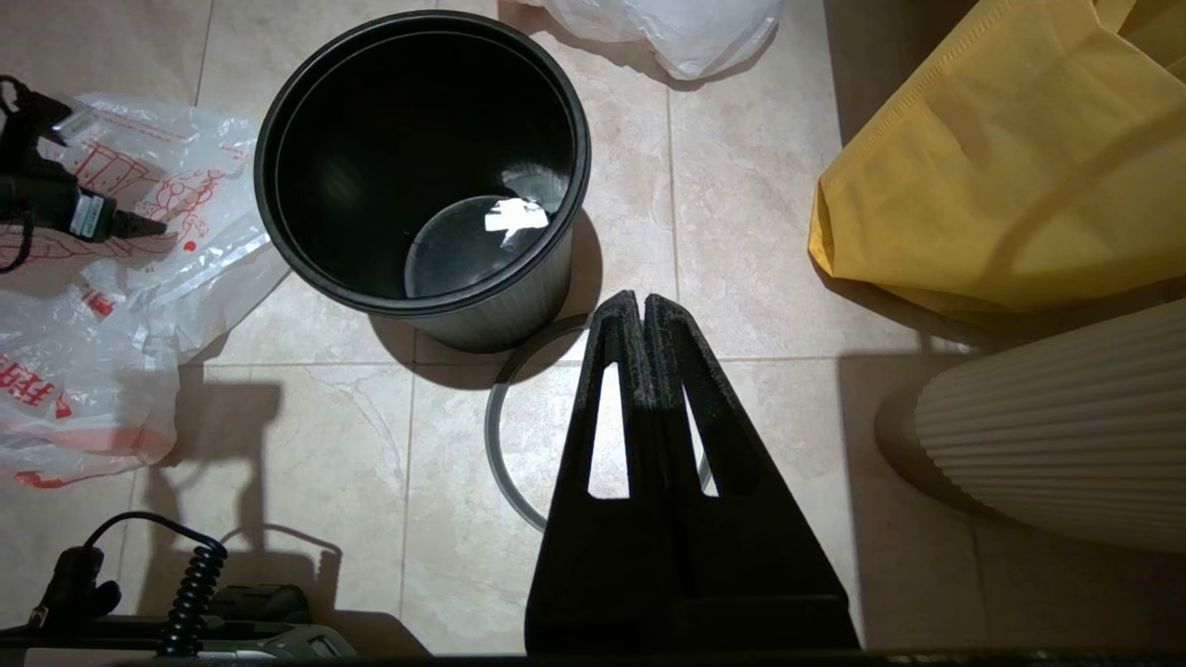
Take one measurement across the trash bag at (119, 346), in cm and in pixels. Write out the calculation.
Real span ≈ 45.2 cm
Endpoints: (76, 479), (197, 108)
Apparent span = √((197 − 76)² + (479 − 108)²) = 390 px
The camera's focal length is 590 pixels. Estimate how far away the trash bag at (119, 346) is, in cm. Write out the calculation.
Distance = focal length × real span / apparent span = 590 × 45.2 / 390 = 68.4 cm
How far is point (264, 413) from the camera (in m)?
0.668
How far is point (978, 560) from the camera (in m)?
0.617
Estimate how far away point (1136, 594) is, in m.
0.604
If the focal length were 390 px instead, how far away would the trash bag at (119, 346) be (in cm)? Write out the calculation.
Distance = focal length × real span / apparent span = 390 × 45.2 / 390 = 45.2 cm
